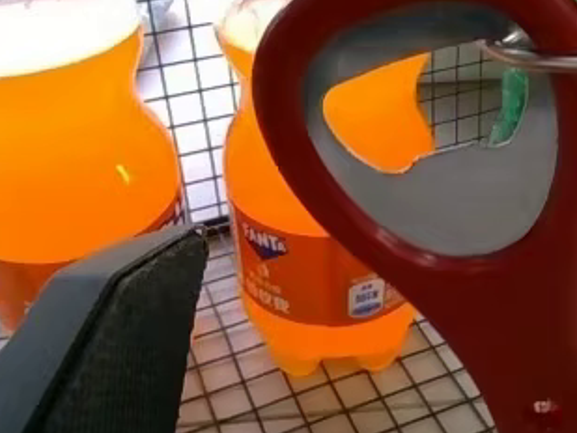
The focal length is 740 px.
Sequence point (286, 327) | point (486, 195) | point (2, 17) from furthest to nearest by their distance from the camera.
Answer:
1. point (286, 327)
2. point (2, 17)
3. point (486, 195)

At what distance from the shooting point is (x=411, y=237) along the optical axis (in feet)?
0.377

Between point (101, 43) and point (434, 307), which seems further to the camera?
point (101, 43)

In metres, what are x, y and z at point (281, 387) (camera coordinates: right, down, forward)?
(-0.002, 0.056, 0.249)

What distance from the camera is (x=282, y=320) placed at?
0.234m

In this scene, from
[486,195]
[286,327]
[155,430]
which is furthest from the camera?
[286,327]

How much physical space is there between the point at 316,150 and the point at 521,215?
3.2cm

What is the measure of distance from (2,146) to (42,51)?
0.027 m

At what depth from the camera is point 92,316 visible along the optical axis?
0.074 meters

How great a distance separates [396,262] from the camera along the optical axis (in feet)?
0.377

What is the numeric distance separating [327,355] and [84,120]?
105 millimetres

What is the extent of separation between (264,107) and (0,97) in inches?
3.74

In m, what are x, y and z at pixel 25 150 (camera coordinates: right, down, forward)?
(-0.062, -0.016, 0.187)

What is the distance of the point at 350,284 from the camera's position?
21.8cm

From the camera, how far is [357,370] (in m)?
0.252

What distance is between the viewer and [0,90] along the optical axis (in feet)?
0.575

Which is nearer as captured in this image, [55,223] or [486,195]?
[486,195]

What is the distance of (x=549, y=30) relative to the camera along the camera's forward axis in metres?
0.091

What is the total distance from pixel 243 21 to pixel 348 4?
9.2 centimetres

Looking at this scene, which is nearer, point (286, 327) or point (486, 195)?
point (486, 195)

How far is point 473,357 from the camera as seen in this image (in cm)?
12.5

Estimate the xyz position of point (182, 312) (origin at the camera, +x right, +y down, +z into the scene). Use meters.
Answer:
(-0.013, 0.012, 0.096)

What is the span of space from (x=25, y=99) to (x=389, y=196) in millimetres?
102
